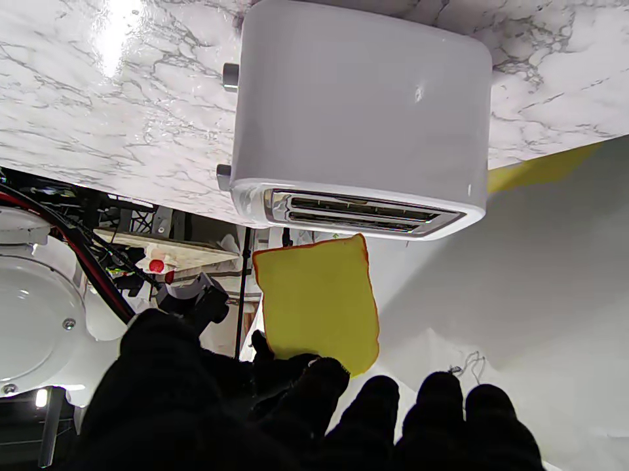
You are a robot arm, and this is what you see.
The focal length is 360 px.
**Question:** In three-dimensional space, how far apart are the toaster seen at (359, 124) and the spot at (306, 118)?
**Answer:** approx. 1.6 inches

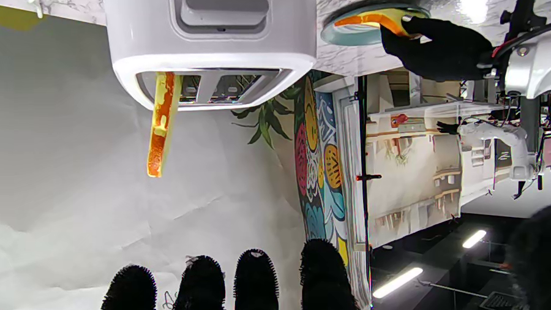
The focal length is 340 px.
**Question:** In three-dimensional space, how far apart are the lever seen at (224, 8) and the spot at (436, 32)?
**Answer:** approx. 15.3 inches

